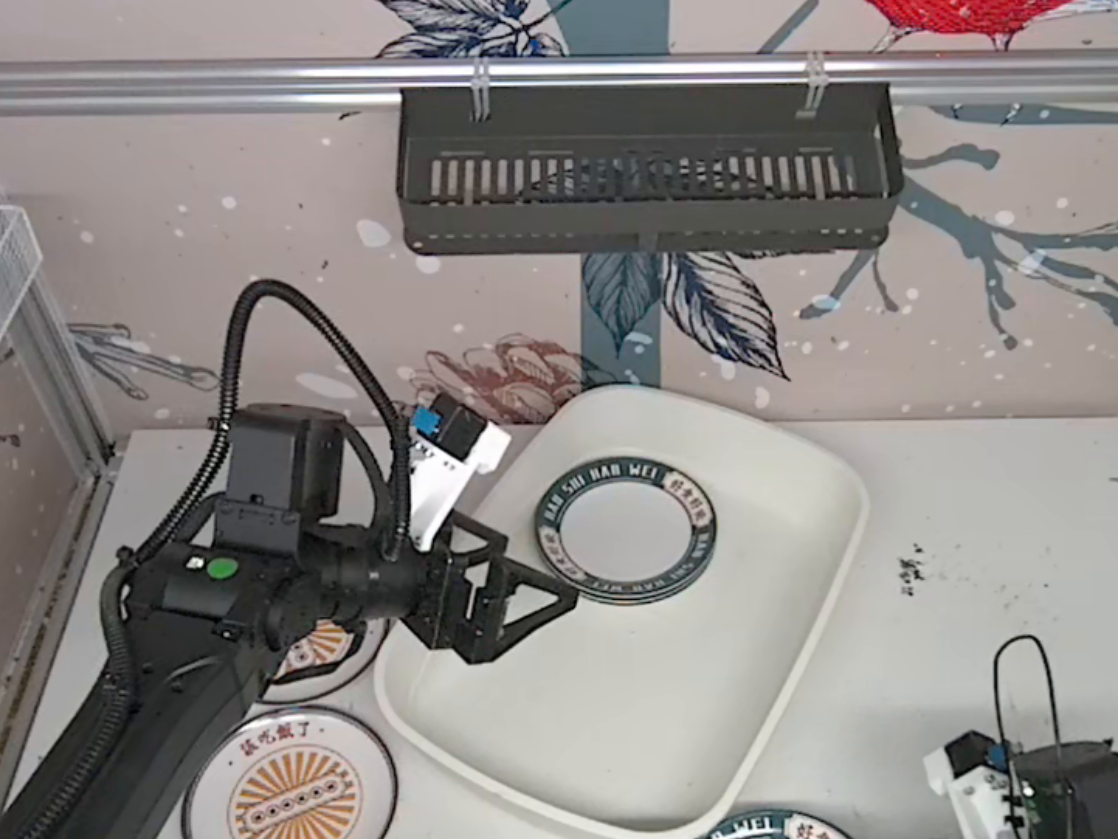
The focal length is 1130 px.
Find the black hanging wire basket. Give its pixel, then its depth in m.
(546, 179), 1.070 m
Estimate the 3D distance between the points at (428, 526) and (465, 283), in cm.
51.6
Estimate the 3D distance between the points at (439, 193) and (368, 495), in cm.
40.3
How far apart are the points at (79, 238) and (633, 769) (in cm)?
72.7
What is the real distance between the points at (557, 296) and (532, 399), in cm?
14.1
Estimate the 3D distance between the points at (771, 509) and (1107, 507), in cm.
37.1
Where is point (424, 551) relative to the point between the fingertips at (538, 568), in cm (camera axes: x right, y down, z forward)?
-6.8, -1.3, -7.7
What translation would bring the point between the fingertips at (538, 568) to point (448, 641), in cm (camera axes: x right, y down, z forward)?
-5.3, 4.2, -8.0
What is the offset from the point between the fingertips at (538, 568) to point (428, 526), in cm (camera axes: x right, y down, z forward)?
-6.5, -2.8, -8.2
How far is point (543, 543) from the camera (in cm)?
110.5
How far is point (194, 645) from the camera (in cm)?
54.4
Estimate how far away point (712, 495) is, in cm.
114.8
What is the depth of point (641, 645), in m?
1.061
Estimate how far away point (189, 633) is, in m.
0.551
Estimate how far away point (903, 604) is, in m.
1.100
